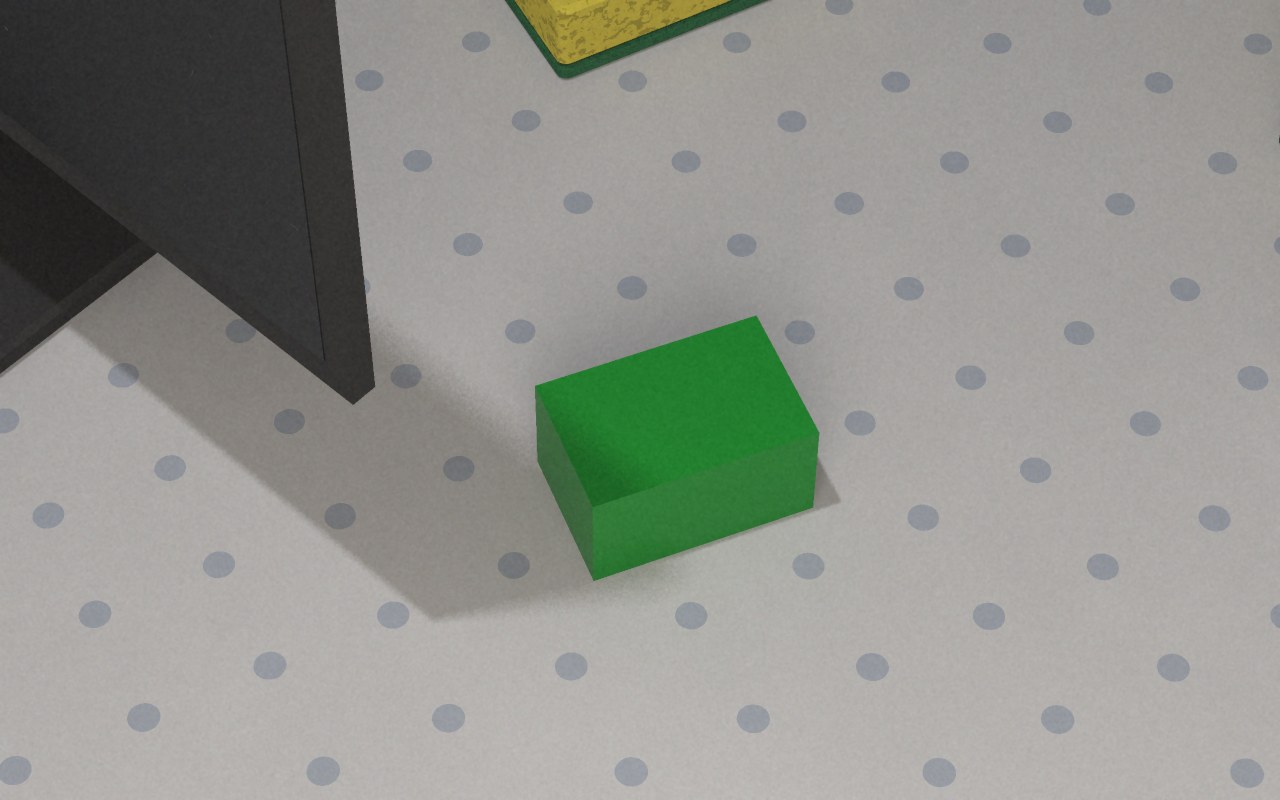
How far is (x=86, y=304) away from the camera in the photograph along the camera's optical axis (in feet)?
3.206

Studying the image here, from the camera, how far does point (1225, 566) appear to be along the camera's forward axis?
92.6 cm

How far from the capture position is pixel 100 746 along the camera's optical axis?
0.889 metres

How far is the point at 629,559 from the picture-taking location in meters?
0.921

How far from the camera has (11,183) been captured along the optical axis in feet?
3.269

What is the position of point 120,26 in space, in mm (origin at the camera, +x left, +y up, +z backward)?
(126, 91, -781)

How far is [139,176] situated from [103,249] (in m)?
0.155

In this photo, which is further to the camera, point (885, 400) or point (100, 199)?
point (885, 400)

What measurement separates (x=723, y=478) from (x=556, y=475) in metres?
0.052

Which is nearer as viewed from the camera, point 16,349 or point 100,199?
point 100,199

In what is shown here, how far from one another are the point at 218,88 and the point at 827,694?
0.846ft

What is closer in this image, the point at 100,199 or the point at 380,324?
the point at 100,199

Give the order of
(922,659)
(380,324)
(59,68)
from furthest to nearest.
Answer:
(380,324)
(922,659)
(59,68)

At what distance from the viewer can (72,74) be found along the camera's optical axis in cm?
82.0

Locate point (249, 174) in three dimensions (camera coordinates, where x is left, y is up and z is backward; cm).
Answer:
(9.5, 5.5, -78.1)

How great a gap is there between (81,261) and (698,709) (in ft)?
0.789

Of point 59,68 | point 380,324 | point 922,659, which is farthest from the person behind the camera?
point 380,324

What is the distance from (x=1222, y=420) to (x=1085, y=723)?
0.379 ft

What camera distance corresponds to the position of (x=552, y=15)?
1.016 meters

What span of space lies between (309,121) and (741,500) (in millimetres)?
227

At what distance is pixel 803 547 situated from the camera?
0.930 metres

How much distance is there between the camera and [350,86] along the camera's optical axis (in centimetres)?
103.4

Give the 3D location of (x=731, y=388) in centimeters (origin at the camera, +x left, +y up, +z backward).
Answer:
(-2.6, 0.3, -91.7)
